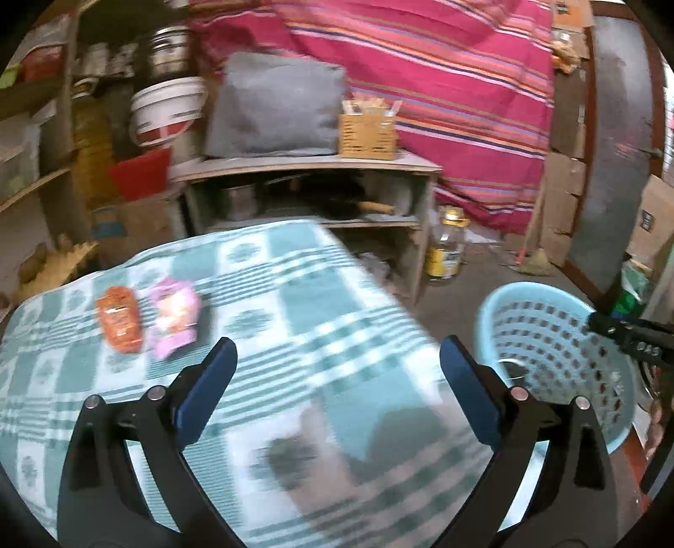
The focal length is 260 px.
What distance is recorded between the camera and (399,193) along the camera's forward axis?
0.802 metres

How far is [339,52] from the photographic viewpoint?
0.747m

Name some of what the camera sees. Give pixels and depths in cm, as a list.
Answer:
- table (295, 321): 26.3 cm

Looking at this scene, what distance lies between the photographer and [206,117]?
2.562 feet

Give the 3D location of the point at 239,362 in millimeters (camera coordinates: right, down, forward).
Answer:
(-90, 87, 218)

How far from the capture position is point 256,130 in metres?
0.699

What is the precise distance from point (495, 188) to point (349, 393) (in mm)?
1354

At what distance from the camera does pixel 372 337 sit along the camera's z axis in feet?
0.791

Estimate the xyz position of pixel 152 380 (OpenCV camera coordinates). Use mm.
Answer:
(-177, 108, 187)

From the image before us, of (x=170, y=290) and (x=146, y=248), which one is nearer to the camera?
(x=170, y=290)

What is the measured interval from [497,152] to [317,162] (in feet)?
3.190

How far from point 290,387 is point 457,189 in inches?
47.65

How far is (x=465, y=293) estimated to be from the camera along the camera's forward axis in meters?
1.077

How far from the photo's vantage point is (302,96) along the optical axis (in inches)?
24.87

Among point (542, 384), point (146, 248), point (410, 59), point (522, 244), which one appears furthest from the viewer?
point (522, 244)

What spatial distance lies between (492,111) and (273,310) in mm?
1291

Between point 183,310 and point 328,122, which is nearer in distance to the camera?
point 183,310

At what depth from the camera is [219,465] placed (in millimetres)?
134
